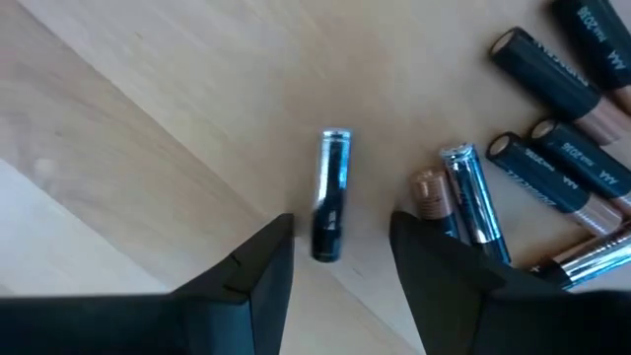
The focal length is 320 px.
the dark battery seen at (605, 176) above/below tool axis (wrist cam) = 2.3 cm up
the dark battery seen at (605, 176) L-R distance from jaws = 7.5 cm to the right
